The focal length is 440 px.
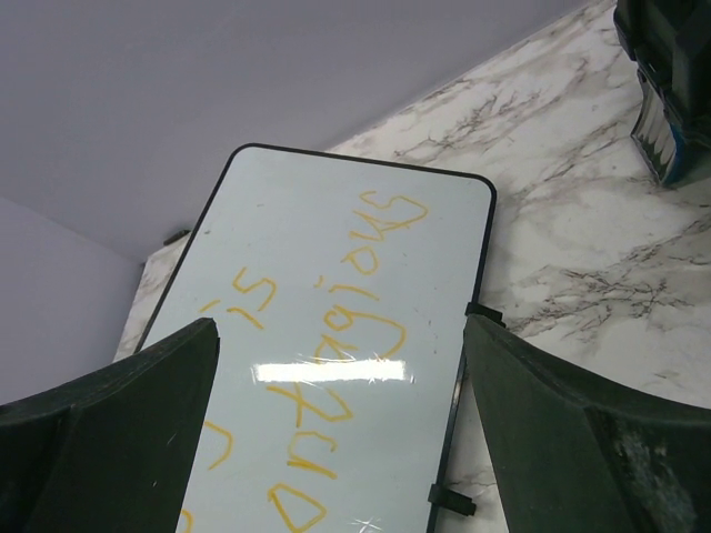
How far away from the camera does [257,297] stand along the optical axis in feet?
1.38

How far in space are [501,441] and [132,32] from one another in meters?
0.66

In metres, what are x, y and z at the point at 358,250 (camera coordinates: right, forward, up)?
(0.000, 0.428, 0.018)

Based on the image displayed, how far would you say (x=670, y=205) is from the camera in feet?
1.17

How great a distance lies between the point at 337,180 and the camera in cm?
46.8

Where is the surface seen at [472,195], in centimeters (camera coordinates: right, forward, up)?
(11.5, 43.8, 7.3)

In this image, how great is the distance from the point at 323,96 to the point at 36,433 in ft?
2.13

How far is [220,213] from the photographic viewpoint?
1.537 ft

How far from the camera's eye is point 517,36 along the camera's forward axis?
0.57 metres

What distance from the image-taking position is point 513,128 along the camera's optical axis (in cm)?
50.0

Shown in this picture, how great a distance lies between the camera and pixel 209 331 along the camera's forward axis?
0.13 meters

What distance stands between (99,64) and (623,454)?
74.1 cm

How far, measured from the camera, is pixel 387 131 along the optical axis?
2.124 ft

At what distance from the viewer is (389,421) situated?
35.5 cm

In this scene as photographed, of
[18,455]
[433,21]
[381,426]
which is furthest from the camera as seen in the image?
[433,21]

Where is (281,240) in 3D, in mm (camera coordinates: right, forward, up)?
(-78, 444, 29)

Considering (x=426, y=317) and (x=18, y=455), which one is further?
(x=426, y=317)

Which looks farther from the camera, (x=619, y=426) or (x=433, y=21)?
(x=433, y=21)

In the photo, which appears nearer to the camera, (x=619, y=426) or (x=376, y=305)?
(x=619, y=426)

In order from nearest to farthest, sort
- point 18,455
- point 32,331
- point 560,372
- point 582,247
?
point 18,455 < point 560,372 < point 582,247 < point 32,331

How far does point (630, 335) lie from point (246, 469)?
32.1 cm

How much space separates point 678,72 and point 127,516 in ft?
1.11

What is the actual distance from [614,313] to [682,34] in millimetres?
197
